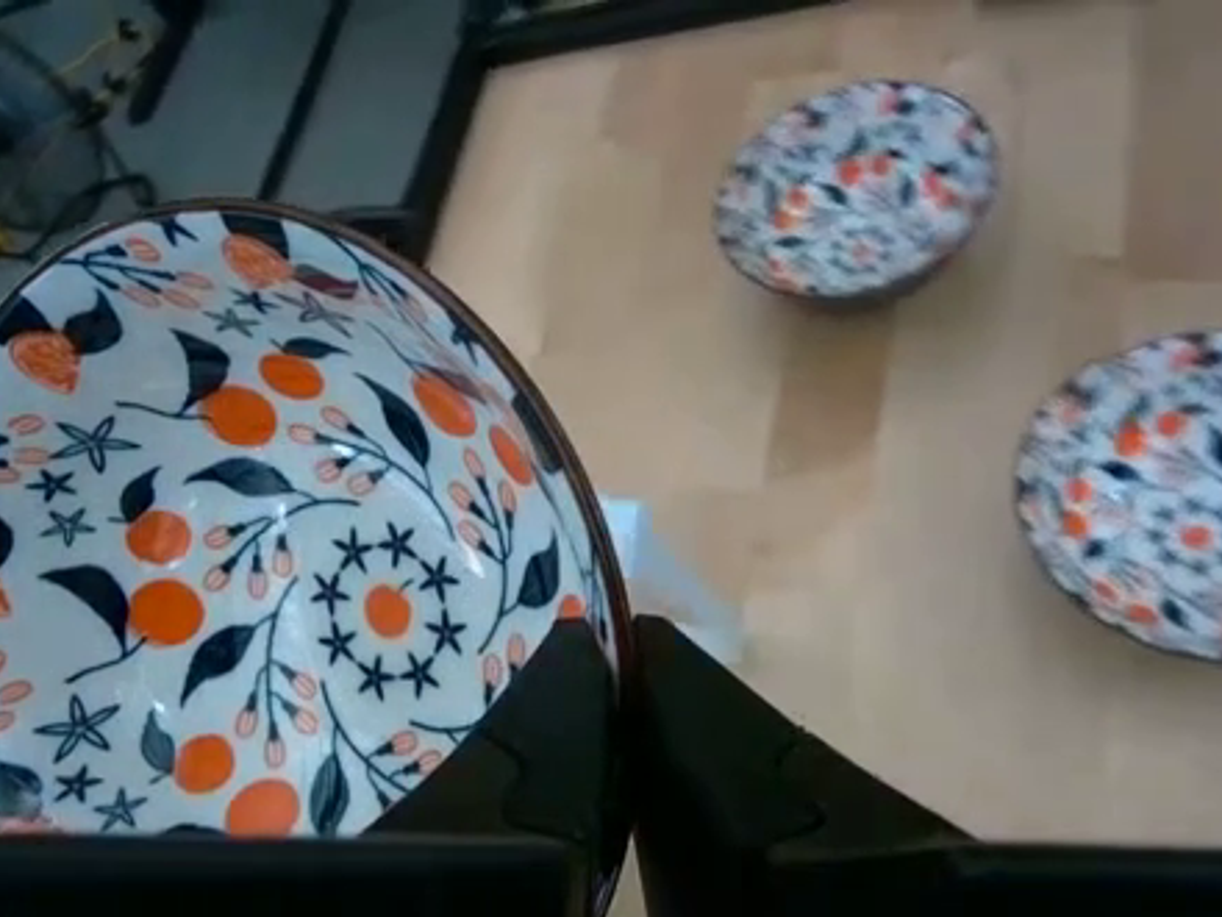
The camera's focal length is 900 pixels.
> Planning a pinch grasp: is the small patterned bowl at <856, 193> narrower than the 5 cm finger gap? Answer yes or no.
no
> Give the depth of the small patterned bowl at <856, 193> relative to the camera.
roughly 44.9 cm
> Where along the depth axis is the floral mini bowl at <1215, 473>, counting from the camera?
roughly 33.3 cm
